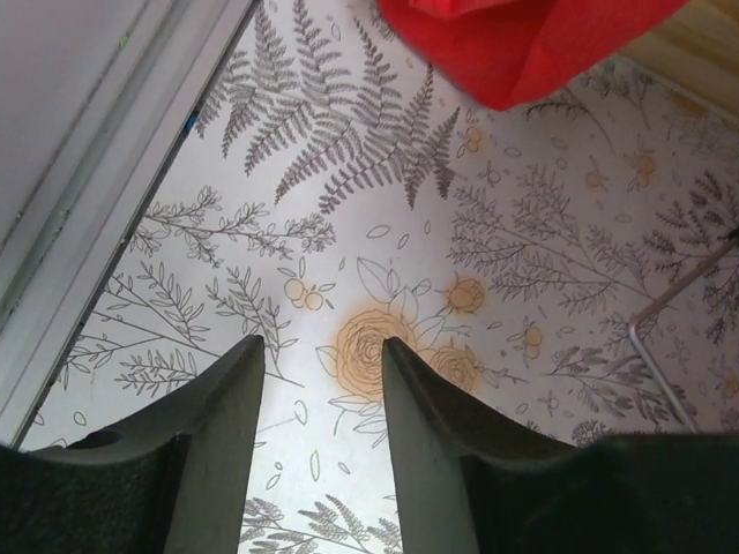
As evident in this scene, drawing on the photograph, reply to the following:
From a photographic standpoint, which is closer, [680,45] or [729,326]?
[680,45]

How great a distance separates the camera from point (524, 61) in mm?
218

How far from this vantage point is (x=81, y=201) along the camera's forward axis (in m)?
0.191

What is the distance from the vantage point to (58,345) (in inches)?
7.23

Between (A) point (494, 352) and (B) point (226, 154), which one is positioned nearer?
(B) point (226, 154)

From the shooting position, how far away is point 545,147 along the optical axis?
27.8 centimetres

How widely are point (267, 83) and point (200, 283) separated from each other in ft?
0.316

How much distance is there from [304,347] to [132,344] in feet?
0.235

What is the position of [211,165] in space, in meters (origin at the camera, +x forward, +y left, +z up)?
(0.212, 0.069, 0.048)

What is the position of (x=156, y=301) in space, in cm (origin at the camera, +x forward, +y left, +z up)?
(19.8, 8.8, -1.0)

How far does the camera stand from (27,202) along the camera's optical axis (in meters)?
0.184

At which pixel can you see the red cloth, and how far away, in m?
(532, 40), 0.213 m

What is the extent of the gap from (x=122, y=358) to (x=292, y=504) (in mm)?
95

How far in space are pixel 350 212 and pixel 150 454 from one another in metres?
0.181

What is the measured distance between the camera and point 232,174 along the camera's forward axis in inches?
8.45

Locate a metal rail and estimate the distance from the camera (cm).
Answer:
(71,254), 18.8 cm

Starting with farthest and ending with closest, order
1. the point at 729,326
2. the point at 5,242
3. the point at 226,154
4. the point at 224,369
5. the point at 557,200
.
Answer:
the point at 729,326 > the point at 557,200 > the point at 226,154 > the point at 5,242 > the point at 224,369

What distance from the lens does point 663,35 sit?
0.917 ft

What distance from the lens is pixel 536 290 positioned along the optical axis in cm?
26.7
